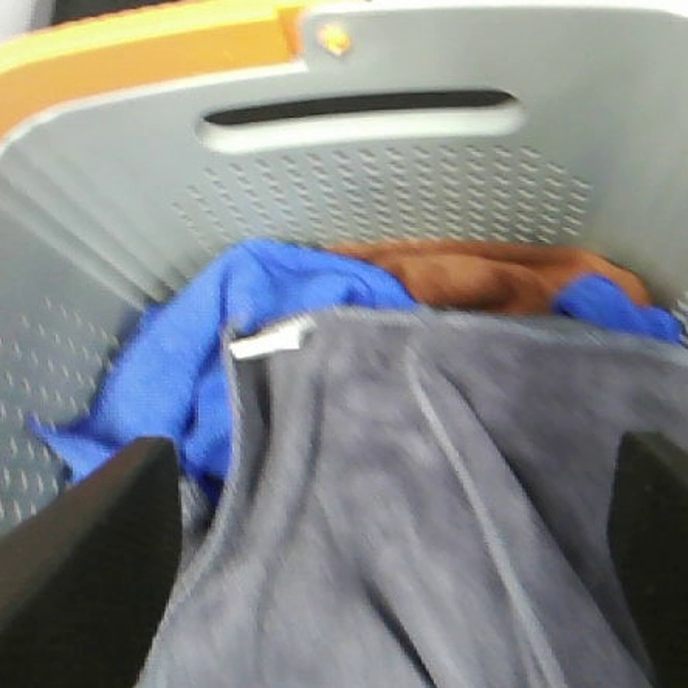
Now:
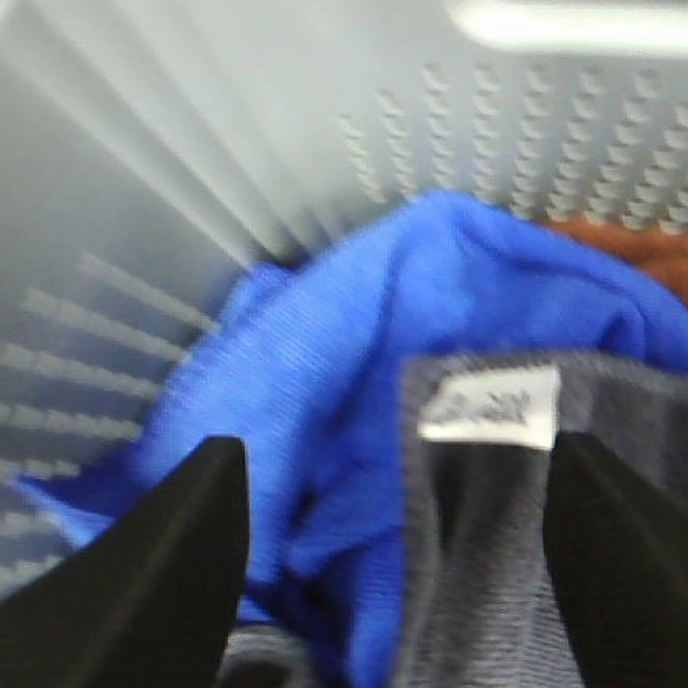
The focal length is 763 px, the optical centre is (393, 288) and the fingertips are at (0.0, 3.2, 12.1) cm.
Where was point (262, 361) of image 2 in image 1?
[154, 350]
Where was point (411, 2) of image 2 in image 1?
[180, 139]
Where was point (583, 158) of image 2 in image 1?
[315, 205]
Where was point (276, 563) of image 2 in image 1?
[178, 453]
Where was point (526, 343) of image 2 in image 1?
[301, 311]
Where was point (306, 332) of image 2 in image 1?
[177, 329]
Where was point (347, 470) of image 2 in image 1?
[211, 399]
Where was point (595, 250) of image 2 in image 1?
[347, 257]
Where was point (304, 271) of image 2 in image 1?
[172, 300]
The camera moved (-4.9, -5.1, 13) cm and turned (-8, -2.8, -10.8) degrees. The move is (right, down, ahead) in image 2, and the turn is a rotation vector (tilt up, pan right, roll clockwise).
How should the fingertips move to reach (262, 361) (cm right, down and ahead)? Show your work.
In image 1: (154, 350)
Lens distortion: small
Corrected for the turn = (154, 350) rotated by (8, 2.8, 10.8) degrees = (196, 202)
Shift in y = 202 − 361 = -159 px
Pixels from centre = 202 − 288 = -86 px
Depth = (focal length × move down − pixels from centre × move ahead) ÷ shift = (763 × (-5.1) − (-86) × 13) ÷ (-159) = (-3891.3 − (-1118)) ÷ (-159) = -2773.3 ÷ (-159) = 17.4 cm
Right of the camera = (x − centre x) × depth ÷ focal length = (262 − 393) × 17.4 ÷ 763 = -3.0 cm
Down from the camera = (y − centre y) × depth ÷ focal length = (361 − 288) × 17.4 ÷ 763 = 1.7 cm
Offset = (right, down, depth) − fingertips = (-3.0, 1.7, 17.4) − (0.0, 3.2, 12.1) = (-3.0, -1.5, 5.3) cm
Would the fingertips close on that exact spot? no
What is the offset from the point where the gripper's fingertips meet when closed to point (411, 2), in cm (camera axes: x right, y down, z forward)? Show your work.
In image 1: (180, 139)
Lens distortion: small
Corrected for the turn = (180, 139) rotated by (8, 2.8, 10.8) degrees = (254, -8)
Shift in x = 254 − 411 = -157 px
Pixels from centre = 254 − 393 = -139 px
Depth = (focal length × move right − pixels from centre × move ahead) ÷ shift = (763 × (-4.9) − (-139) × 13) ÷ (-157) = (-3738.7 − (-1807)) ÷ (-157) = -1931.7 ÷ (-157) = 12.3 cm
Right of the camera = (x − centre x) × depth ÷ focal length = (411 − 393) × 12.3 ÷ 763 = 0.3 cm
Down from the camera = (y − centre y) × depth ÷ focal length = (2 − 288) × 12.3 ÷ 763 = -4.6 cm
Offset = (right, down, depth) − fingertips = (0.3, -4.6, 12.3) − (0.0, 3.2, 12.1) = (0.3, -7.8, 0.2) cm
Would the fingertips close on that exact spot? no
